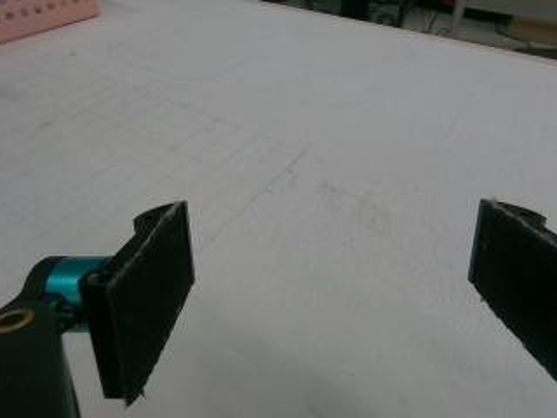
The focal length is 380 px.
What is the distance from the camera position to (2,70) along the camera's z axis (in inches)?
14.36

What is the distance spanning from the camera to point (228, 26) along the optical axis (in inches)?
17.53

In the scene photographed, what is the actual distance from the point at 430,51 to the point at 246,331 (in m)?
0.355

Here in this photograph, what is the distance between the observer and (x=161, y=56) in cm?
38.4

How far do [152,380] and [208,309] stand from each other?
0.118 ft

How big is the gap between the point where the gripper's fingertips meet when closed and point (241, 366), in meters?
0.074

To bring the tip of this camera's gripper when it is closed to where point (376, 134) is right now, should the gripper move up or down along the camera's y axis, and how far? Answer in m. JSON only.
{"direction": "up", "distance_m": 0.060}

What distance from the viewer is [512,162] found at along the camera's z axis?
245 mm

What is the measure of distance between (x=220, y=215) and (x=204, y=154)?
0.062 m

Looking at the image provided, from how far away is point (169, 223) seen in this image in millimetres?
88

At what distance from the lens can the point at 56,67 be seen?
0.368 meters

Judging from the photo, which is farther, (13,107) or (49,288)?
(13,107)

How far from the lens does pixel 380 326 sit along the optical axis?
0.532ft

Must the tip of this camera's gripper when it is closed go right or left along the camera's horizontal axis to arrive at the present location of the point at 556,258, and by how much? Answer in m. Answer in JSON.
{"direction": "right", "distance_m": 0.039}

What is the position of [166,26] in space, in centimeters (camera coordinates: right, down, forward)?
(-13.1, -21.4, 44.7)

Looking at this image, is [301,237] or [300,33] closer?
[301,237]

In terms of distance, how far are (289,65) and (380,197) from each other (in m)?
0.198

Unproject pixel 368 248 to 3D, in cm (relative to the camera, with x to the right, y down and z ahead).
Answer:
(4.7, 2.0, 19.5)

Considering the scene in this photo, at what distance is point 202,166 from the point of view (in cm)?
24.8

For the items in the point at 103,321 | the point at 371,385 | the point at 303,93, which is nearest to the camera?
the point at 103,321

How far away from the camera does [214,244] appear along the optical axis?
7.83 inches

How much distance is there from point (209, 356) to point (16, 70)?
35.9 centimetres

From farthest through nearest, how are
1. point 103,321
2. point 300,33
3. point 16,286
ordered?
point 300,33
point 16,286
point 103,321

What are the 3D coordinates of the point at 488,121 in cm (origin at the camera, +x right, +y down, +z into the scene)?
(16.1, -6.8, 28.4)

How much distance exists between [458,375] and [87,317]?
14.0cm

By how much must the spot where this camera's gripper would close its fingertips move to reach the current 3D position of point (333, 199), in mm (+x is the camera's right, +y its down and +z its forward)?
(20, -12, 110)

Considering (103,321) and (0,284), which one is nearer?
(103,321)
